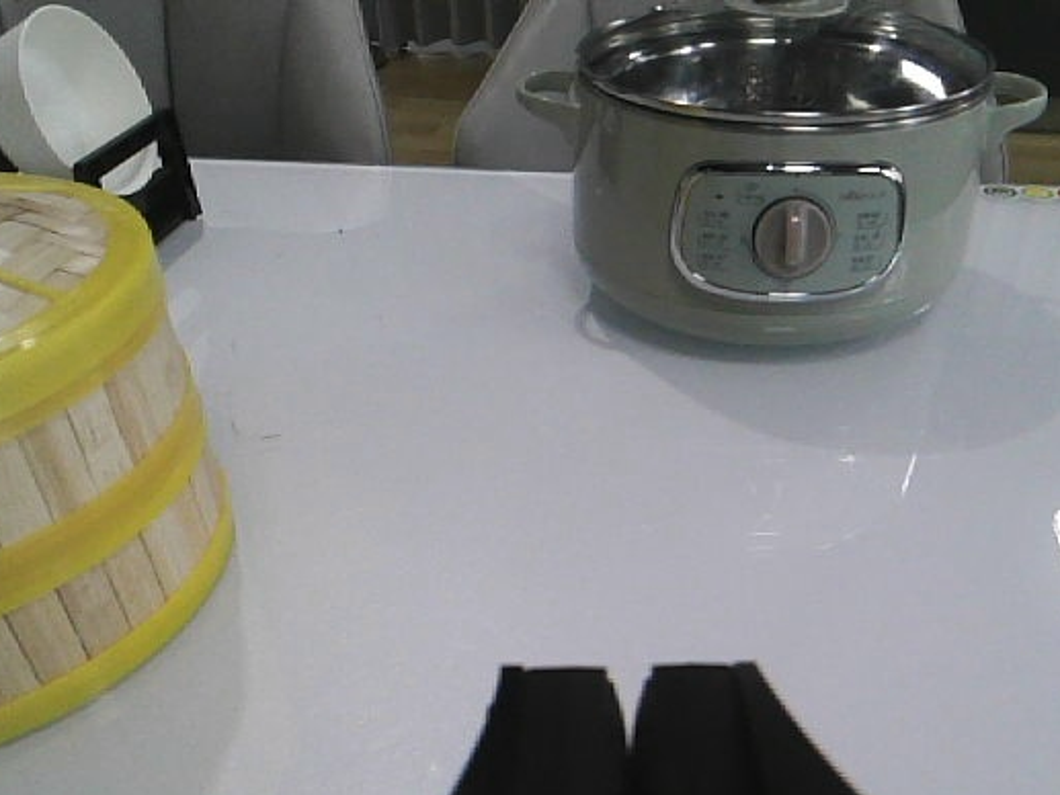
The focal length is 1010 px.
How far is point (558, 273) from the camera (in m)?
0.681
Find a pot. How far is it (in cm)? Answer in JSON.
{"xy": [778, 169], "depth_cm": 50.3}
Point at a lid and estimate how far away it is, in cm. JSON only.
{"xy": [741, 66], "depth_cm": 65.0}
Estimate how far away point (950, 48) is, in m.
0.584
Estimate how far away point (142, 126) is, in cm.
67.8
